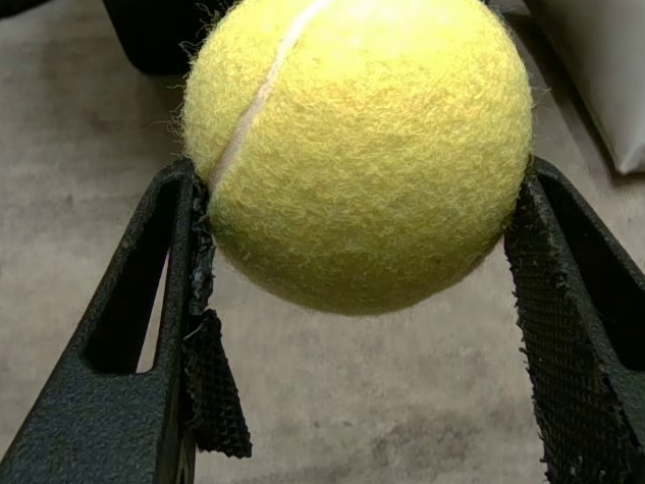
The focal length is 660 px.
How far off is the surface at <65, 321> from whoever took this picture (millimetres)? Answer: 836
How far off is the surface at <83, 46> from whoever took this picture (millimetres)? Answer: 1196
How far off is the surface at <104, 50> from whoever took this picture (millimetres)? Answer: 1187
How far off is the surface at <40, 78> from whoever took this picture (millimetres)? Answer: 1136
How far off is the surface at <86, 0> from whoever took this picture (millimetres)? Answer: 1286
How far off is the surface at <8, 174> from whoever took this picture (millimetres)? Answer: 991
